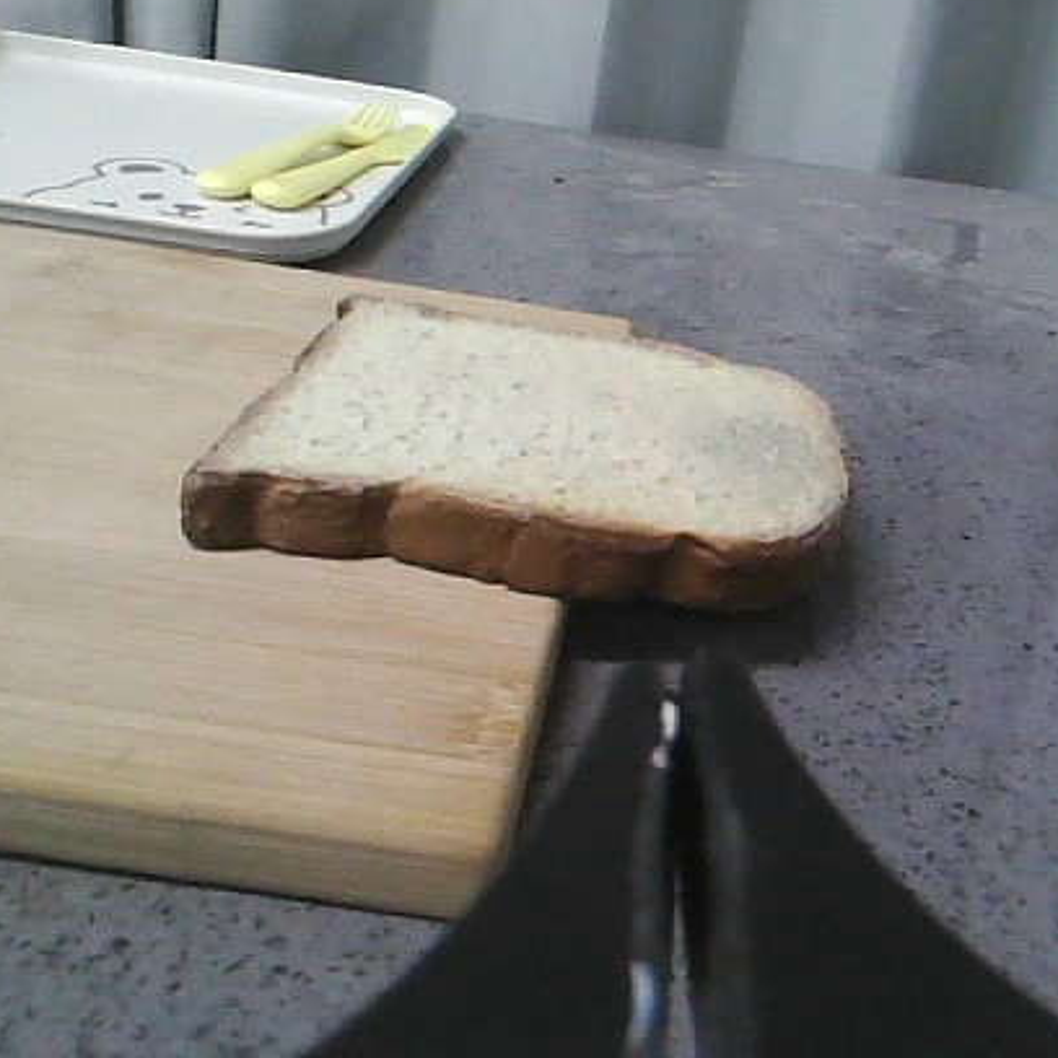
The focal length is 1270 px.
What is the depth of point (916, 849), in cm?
23.6
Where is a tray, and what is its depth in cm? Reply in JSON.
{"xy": [42, 130], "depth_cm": 56.5}
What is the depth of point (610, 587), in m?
0.267
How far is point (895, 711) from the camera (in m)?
0.273
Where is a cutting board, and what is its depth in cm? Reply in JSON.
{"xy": [84, 688], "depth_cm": 22.1}
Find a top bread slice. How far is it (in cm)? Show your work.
Location: (556, 462)
Edge pixels: (242, 415), (843, 500)
Size in the image = √((843 − 242)² + (500 − 415)²) = 607 px
Physical size ≈ 13.6 cm
Distance = focal length × physical size ÷ size in the image = 1270 × 13.6 ÷ 607 = 28.5 cm
